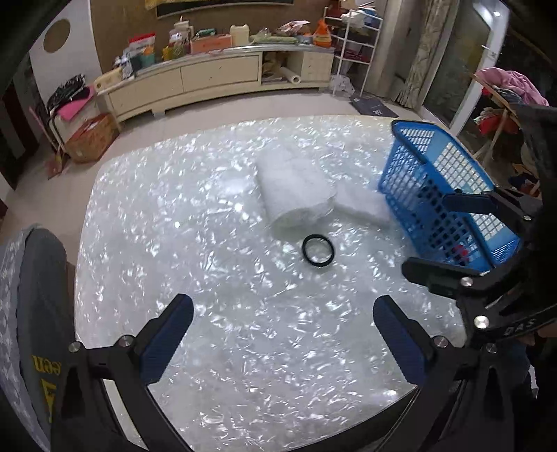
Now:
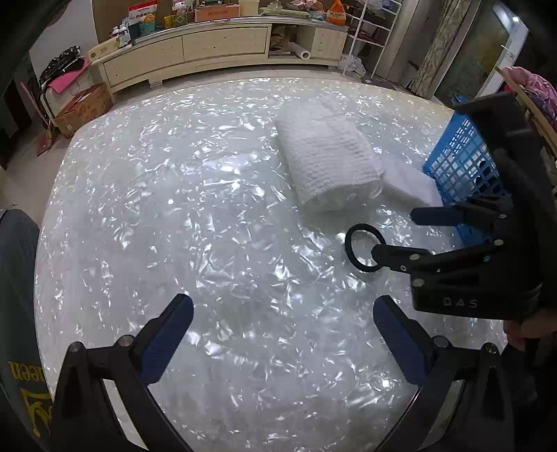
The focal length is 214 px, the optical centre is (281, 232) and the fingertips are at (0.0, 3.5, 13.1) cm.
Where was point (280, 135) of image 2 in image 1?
[258, 174]
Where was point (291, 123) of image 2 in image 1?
[264, 165]
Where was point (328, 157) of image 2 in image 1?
[288, 189]
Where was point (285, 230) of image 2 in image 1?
[261, 241]
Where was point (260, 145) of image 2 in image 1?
[246, 182]
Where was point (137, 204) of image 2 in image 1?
[162, 226]
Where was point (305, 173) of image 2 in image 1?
[272, 202]
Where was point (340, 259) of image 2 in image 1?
[300, 259]
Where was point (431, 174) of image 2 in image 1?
[383, 190]
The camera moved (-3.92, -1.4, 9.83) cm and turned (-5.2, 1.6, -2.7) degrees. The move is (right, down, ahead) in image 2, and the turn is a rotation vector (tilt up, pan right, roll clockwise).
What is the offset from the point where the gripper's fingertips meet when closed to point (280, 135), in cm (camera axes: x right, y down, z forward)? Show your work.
Same point in image 1: (258, 174)
Lens distortion: small
With the camera's turn undone = (258, 174) rotated by (5.2, -1.6, 2.7) degrees = (254, 151)
Disparity in x = 254 − 280 = -26 px
Pixels from centre = 254 − 281 = -27 px
Depth = (focal length × move right − pixels from centre × move ahead) / disparity = (214 × (-3.92) − (-27) × 9.83) / (-26) = (-838.88 − (-265.41)) / (-26) = -573.47 / (-26) = 22.1 cm
Right of the camera ≈ -0.2 cm
Down from the camera ≈ -10.8 cm
From the fingertips = (right, down, depth) − fingertips = (-0.2, -10.8, 22.1) − (0.0, 3.5, 13.1) = (-0.2, -14.3, 9.0) cm
If I closed now, would that point be between the fingertips? no
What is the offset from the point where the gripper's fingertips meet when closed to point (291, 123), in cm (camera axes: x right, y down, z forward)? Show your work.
Same point in image 1: (264, 165)
Lens distortion: small
With the camera's turn undone = (264, 165) rotated by (5.2, -1.6, 2.7) degrees = (261, 142)
Disparity in x = 261 − 291 = -30 px
Pixels from centre = 261 − 281 = -20 px
Depth = (focal length × move right − pixels from centre × move ahead) / disparity = (214 × (-3.92) − (-20) × 9.83) / (-30) = (-838.88 − (-196.6)) / (-30) = -642.28 / (-30) = 21.4 cm
Right of the camera ≈ 1.1 cm
Down from the camera ≈ -12.1 cm
From the fingertips = (right, down, depth) − fingertips = (1.1, -12.1, 21.4) − (0.0, 3.5, 13.1) = (1.1, -15.6, 8.3) cm
If I closed now, would that point be between the fingertips? no
